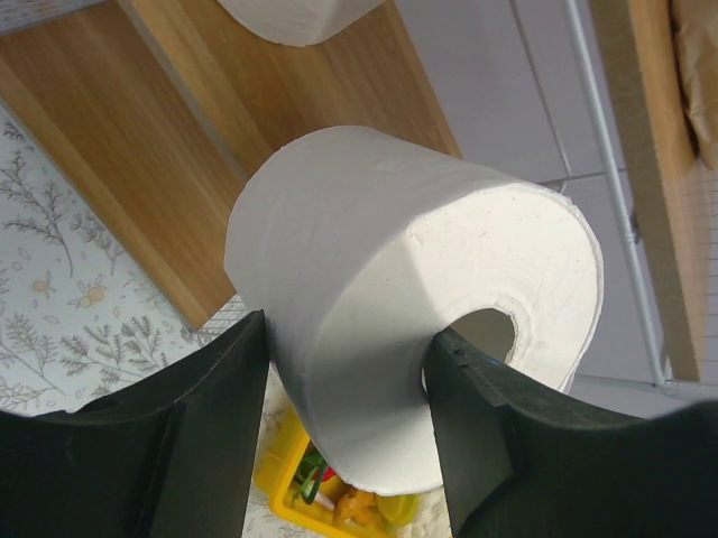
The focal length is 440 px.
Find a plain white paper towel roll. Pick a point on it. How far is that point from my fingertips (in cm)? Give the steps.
Where the fingertips would meet: pixel (346, 326), depth: about 14.9 cm
Plain white paper towel roll: pixel (370, 238), depth: about 11.2 cm
Forward = object depth - fingertip depth = 11.2 - 14.9 = -3.7 cm
Right of the fingertips: about 0.7 cm
Down from the fingertips: about -2.7 cm
Total distance = sqrt(forward^2 + right^2 + down^2) = sqrt((-3.7)^2 + 0.7^2 + (-2.7)^2) = 4.6 cm
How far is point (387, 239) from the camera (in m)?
0.11
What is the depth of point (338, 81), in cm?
26.4
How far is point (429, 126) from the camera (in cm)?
33.0
